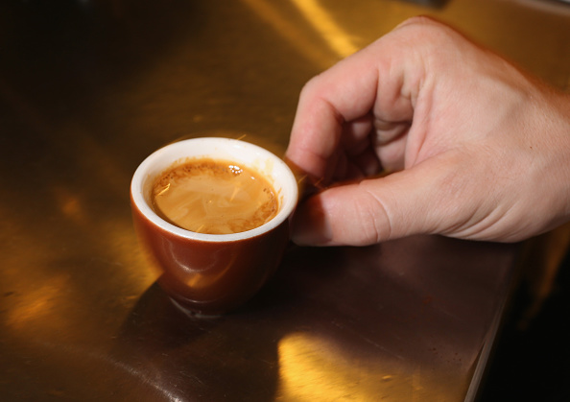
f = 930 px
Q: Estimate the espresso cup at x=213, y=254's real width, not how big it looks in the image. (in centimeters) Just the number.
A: 6.8
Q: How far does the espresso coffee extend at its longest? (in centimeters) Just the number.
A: 5.1
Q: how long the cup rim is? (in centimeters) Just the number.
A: 6.5
